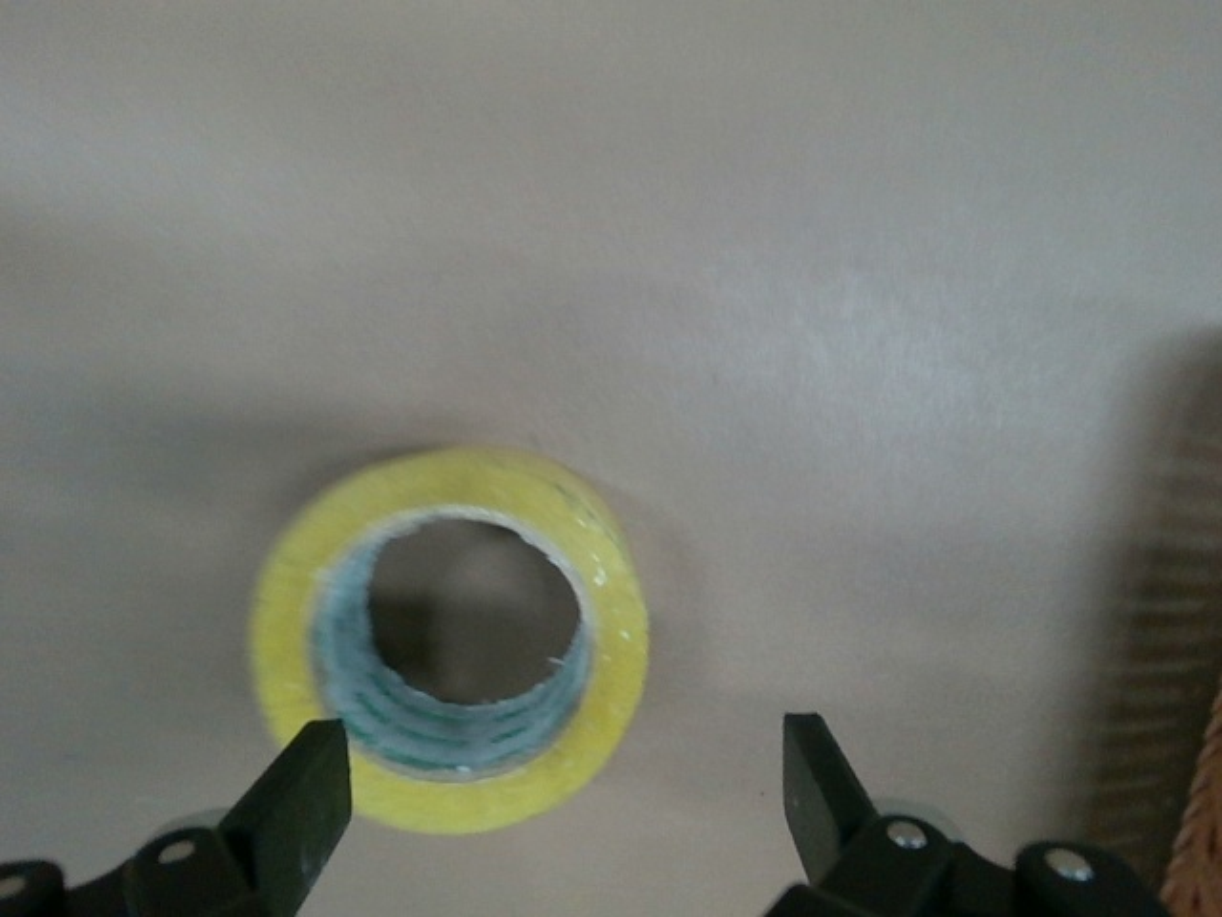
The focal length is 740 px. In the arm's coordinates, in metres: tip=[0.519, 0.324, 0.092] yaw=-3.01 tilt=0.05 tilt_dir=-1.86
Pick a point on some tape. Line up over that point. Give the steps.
Tape: at (440, 768)
Going straight down, the gripper lands at: (574, 642)
Gap right in the image ≈ -0.040 m
Gap up in the image ≈ -0.034 m
Image right, in the arm's axes = (cos(yaw), sin(yaw)) = (cos(-3.01), sin(-3.01)) = (-0.991, -0.131)
Image up, in the arm's axes = (-sin(yaw), cos(yaw)) = (0.131, -0.991)
Move = gap right × image right + gap up × image up = -0.040 × (-0.991, -0.131) + (-0.034) × (0.131, -0.991) = (0.035, 0.039) m
Goal = tip + move = (0.519, 0.324) + (0.035, 0.039) = (0.554, 0.363) m
Distance to move = √(0.035² + 0.039²) = 0.052 m
Lined up already (within 0.02 m)? 0.052 ≥ 0.02, so no
